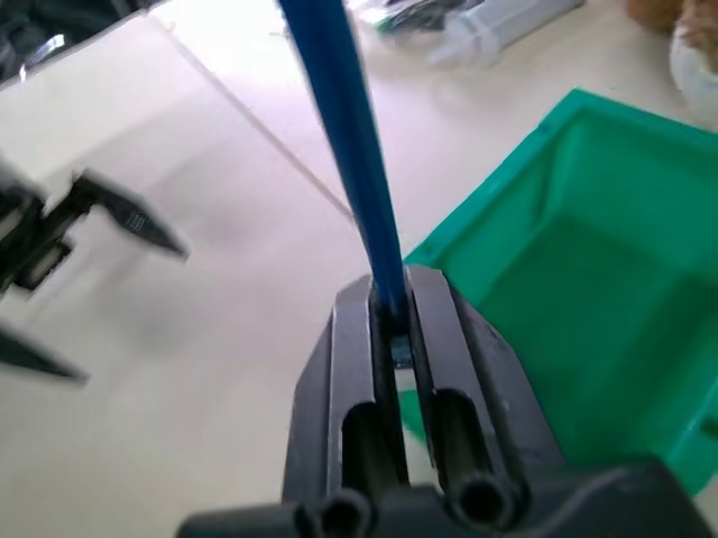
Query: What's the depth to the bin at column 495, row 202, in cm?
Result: Estimated at 21.3 cm.
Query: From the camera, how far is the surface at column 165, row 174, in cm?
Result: 36.3 cm, roughly.
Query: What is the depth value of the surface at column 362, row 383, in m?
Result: About 0.066 m.
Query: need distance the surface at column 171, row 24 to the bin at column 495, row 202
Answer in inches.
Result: My estimate is 19.6 in.
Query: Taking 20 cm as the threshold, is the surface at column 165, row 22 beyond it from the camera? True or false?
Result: true
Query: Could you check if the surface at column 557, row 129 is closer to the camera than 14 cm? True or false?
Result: false
